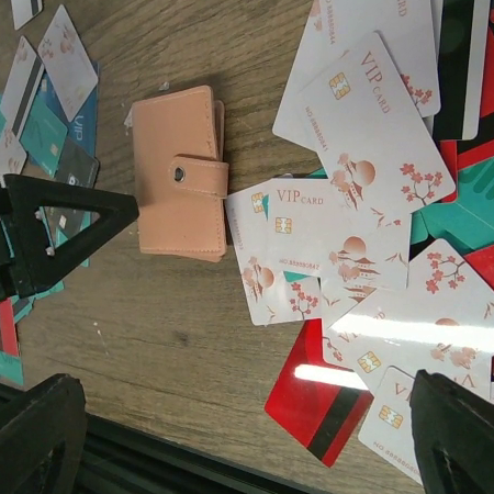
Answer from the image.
Input: Would the white VIP card at (375,146) sit on the right once the photo is rotated through 180 degrees?
Output: no
Input: One statement says the white VIP card at (375,146) is right of the image centre; another says it is left. Which should be rejected, the first or the second?
Output: the second
Input: If the image were displayed upside down on a monitor, which of the white VIP card at (375,146) or the red card at (322,412) would a viewer see further down the screen?
Output: the white VIP card
